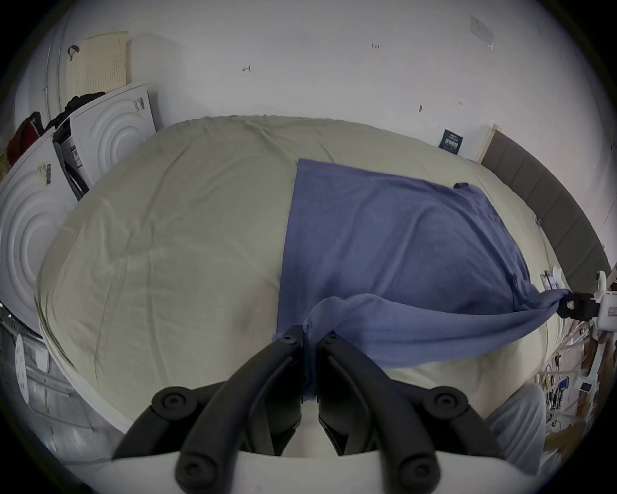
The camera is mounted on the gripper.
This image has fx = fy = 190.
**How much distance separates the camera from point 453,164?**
~0.62 m

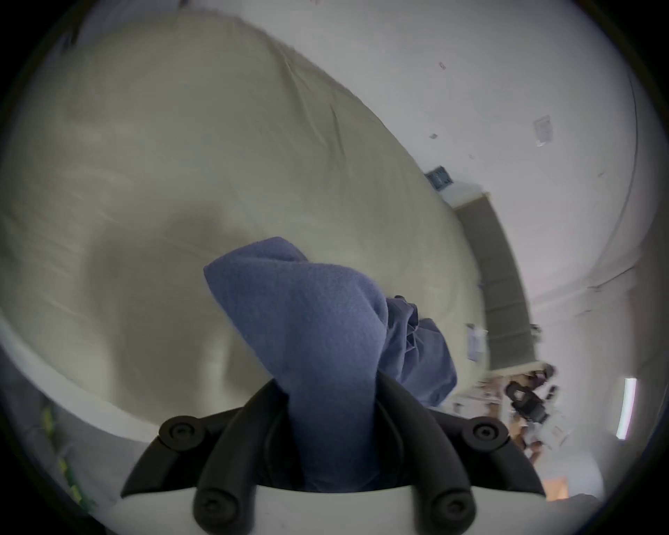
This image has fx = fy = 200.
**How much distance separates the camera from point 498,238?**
~1.01 m

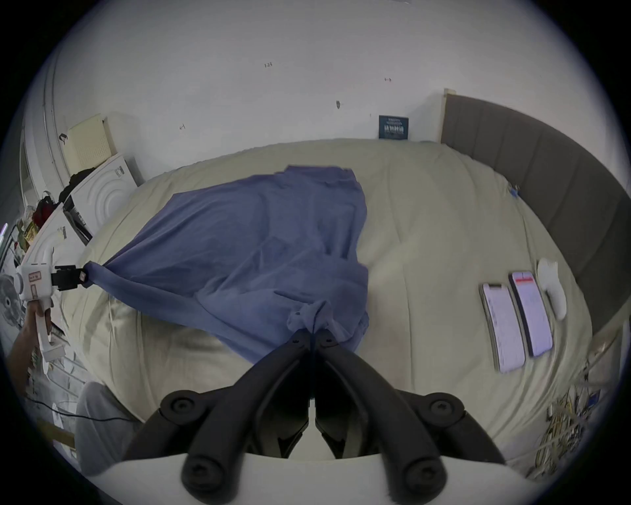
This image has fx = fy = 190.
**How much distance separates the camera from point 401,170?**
~0.47 m

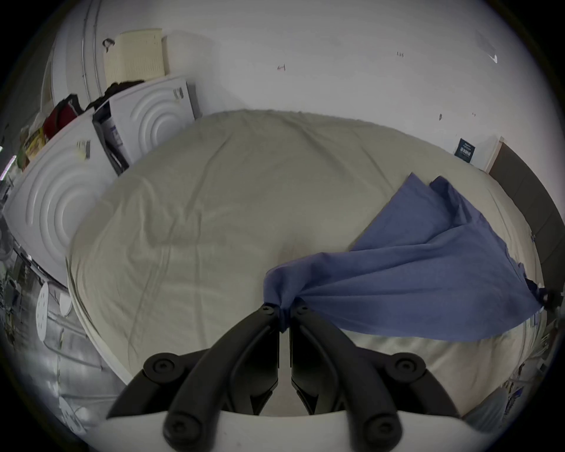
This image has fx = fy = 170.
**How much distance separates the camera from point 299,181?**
~0.30 m

